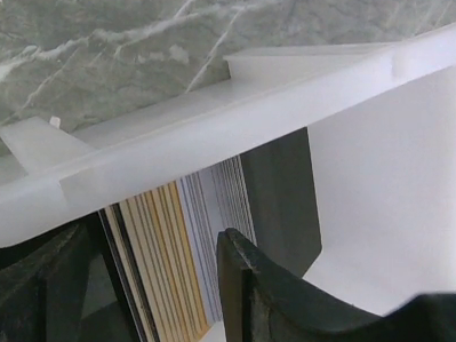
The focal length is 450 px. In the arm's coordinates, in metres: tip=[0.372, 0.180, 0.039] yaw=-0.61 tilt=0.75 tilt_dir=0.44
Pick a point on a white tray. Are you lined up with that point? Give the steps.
White tray: at (390, 174)
Where the gripper would land if it went straight down: (149, 223)
Offset right in the picture ≈ 0.092 m
Offset up in the picture ≈ 0.014 m
Picture right, in the arm's axes = (cos(yaw), sin(yaw)) = (cos(-0.61), sin(-0.61)) = (0.820, -0.573)
Picture up, in the arm's axes = (-sin(yaw), cos(yaw)) = (0.573, 0.820)
Move = offset right × picture right + offset up × picture up = 0.092 × (0.820, -0.573) + 0.014 × (0.573, 0.820) = (0.083, -0.041) m
Target = tip + move = (0.372, 0.180) + (0.083, -0.041) = (0.455, 0.139) m
Distance to move = √(0.083² + (-0.041)²) = 0.093 m
Lined up (within 0.02 m)? 0.093 ≥ 0.02, so no
